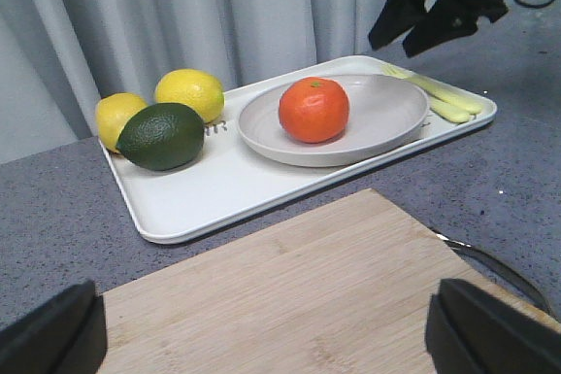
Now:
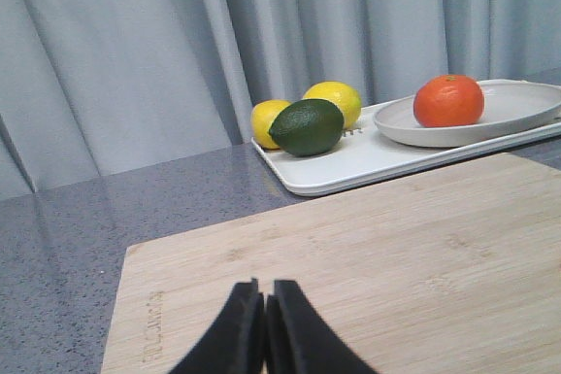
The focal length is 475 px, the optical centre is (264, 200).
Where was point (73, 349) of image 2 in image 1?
out of view
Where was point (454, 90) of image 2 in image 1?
[319, 101]
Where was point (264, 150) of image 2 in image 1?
[114, 157]
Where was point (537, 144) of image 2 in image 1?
[400, 161]
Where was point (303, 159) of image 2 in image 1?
[161, 175]
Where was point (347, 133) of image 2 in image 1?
[211, 129]
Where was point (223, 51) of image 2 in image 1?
[51, 29]
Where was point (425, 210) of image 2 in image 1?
[290, 291]
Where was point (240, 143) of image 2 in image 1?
[87, 136]
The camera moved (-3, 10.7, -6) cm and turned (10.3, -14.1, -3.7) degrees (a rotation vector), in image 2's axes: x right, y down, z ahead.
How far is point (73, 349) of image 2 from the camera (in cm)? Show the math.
In image 1: out of view, so can't triangulate
Estimated depth ≈ 28.8 cm
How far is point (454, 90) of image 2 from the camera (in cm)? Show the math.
In image 1: (319, 101)
Lens distortion: small
With the camera's turn undone = (319, 101) rotated by (-10.3, 14.1, 3.7) degrees = (445, 193)
Shift in y = 193 − 90 = 103 px
Pixels from centre = 193 − 200 = -7 px
Depth = (focal length × move down − pixels from centre × move ahead) / shift = (475 × 10.7 − (-7) × (-6)) / 103 = (5082.5 − 42) / 103 = 5040.5 / 103 = 48.9 cm
